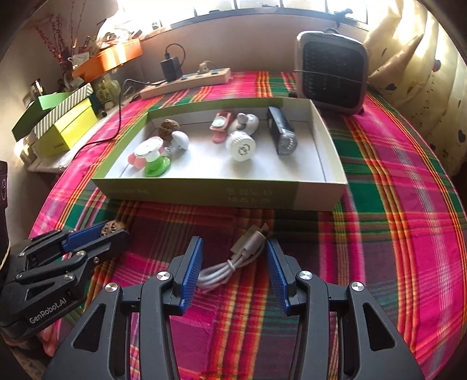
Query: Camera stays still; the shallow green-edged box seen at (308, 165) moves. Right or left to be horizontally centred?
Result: left
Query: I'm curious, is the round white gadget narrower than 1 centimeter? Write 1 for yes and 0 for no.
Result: 0
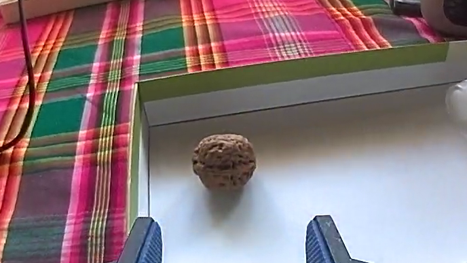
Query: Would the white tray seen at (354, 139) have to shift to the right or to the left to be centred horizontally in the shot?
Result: left
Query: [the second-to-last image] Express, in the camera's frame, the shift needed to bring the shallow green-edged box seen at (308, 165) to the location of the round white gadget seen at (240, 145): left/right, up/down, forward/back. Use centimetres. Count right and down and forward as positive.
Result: [-6.9, -1.7, -0.1]
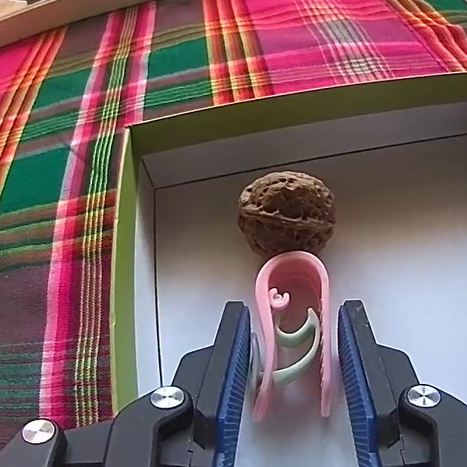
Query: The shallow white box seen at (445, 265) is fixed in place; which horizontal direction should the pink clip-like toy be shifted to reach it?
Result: right
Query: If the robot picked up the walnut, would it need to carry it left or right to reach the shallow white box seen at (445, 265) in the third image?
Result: right
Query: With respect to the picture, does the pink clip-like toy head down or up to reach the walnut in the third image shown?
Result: up
